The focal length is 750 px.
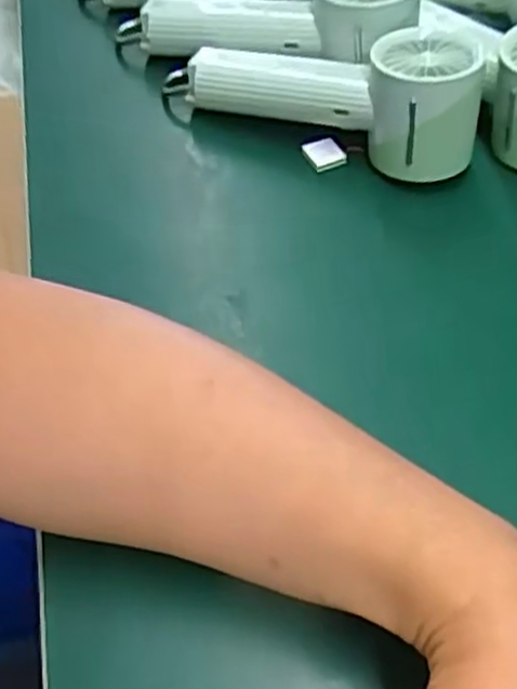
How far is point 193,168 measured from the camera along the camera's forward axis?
0.468 m

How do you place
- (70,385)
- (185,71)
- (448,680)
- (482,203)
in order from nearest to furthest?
(448,680) < (70,385) < (482,203) < (185,71)

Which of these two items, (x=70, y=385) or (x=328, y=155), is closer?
(x=70, y=385)

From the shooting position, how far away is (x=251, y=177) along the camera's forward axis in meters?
0.468

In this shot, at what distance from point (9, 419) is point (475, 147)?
32.8 centimetres

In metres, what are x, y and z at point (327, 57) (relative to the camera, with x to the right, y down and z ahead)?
(0.043, -0.169, 0.486)

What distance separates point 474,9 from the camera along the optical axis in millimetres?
524

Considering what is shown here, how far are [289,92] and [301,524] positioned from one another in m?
0.317

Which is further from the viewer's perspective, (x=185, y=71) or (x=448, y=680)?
(x=185, y=71)

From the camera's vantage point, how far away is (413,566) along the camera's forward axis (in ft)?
0.744

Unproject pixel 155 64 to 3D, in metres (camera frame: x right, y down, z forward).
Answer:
(-0.065, -0.177, 0.533)

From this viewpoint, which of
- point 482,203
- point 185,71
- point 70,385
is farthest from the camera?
point 185,71

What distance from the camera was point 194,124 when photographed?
1.685ft

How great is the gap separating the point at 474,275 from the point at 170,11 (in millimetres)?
266

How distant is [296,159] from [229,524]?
28.4 centimetres

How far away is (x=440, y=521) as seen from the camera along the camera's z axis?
23.6cm

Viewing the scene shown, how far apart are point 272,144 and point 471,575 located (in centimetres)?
33.2

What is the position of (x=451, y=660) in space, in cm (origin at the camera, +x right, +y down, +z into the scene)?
(6.0, 9.7, 21.5)

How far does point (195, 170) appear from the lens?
1.529 feet

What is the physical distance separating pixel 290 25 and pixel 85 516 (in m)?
0.351

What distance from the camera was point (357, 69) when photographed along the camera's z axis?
1.515 feet

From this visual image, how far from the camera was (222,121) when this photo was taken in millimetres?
502

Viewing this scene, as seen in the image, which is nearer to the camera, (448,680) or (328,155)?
(448,680)
